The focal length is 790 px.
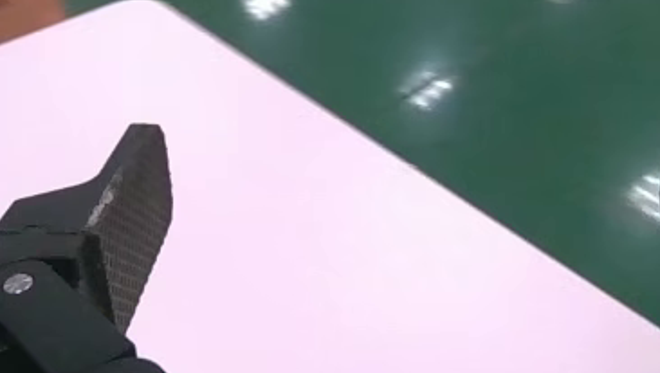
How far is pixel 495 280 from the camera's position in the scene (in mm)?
585

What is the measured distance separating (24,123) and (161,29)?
0.192 meters

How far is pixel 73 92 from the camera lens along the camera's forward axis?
818 millimetres

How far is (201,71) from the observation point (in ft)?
2.713

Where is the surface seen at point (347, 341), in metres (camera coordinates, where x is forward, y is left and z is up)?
(0.563, -0.013, -0.107)

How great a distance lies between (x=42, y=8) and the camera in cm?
128.2

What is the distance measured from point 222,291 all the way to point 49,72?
0.382m

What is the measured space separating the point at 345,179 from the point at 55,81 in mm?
355

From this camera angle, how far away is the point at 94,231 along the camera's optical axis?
0.117 m

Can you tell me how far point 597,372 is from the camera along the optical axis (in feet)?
1.712

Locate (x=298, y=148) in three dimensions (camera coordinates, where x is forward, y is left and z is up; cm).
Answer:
(72.0, 2.8, 3.6)

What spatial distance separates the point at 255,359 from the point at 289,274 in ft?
0.250

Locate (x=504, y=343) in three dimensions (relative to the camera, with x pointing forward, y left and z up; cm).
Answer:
(54.6, -12.0, -10.6)

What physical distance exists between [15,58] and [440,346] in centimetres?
59.0

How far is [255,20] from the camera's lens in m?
2.331

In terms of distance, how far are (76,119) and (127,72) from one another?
0.083 metres

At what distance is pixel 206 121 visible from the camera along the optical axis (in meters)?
0.762

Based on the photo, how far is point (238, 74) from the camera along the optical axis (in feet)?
2.668
